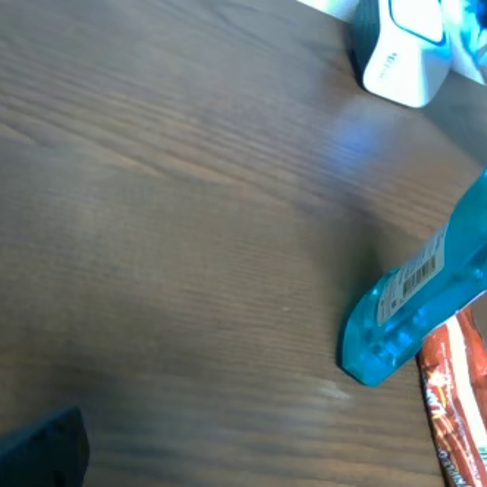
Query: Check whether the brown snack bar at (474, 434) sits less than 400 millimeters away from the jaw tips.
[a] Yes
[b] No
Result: a
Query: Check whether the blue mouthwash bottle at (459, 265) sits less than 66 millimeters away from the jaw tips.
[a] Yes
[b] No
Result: b
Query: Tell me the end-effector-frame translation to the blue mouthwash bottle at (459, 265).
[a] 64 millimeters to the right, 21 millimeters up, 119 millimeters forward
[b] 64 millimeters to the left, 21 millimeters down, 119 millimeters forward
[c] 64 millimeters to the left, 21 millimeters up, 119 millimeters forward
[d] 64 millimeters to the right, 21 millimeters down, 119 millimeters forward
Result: d
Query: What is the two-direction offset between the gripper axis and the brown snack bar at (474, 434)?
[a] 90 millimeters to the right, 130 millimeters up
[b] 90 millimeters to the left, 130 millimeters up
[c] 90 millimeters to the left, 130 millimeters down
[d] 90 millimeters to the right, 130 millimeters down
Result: d
